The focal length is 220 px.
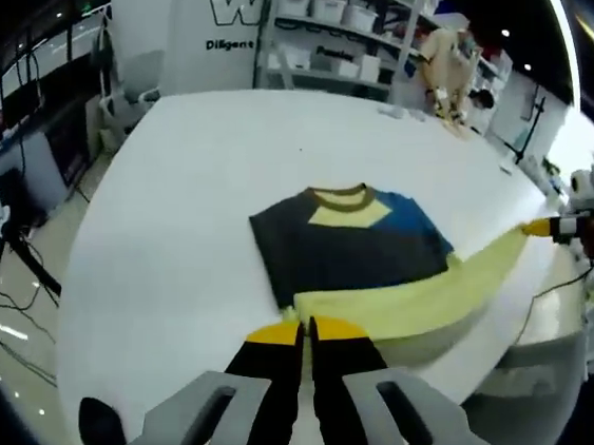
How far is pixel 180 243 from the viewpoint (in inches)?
11.56

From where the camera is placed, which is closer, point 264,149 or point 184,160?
point 184,160

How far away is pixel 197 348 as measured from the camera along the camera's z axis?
0.203m

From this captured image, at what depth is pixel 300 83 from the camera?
2.272m

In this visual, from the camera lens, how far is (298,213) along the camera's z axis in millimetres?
360

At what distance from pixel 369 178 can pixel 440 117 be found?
4.475 feet

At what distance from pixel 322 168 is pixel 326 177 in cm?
3.5

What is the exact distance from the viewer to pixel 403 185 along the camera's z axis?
48.3 cm

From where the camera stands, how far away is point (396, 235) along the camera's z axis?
0.354 m

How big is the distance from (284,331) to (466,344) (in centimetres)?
31.9

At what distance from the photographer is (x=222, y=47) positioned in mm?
1754

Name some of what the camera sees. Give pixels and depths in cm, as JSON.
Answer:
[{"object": "shirt", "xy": [345, 246], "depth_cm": 32.3}, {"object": "white table", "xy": [160, 206], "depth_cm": 33.5}]

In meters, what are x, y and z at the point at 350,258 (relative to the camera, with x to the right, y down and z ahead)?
(0.076, 0.052, 0.308)

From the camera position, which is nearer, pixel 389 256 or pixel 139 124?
pixel 389 256

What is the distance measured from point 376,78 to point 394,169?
2198 mm

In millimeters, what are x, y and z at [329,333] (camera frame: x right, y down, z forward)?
(14, 47, 86)

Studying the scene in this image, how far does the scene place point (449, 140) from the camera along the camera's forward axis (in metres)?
0.884

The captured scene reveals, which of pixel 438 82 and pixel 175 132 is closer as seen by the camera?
pixel 175 132
